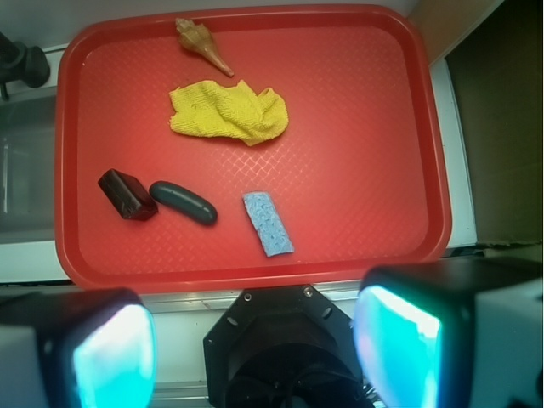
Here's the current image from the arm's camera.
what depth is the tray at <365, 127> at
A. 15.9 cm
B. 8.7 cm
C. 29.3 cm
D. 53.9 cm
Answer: C.
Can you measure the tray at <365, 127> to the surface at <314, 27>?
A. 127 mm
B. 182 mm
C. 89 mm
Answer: A.
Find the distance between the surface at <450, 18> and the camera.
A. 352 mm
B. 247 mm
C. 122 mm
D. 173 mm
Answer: B.
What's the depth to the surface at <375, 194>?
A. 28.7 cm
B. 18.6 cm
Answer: A.
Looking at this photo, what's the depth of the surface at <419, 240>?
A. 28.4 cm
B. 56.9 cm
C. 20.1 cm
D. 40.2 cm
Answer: A.
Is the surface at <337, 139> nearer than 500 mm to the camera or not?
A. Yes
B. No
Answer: A.
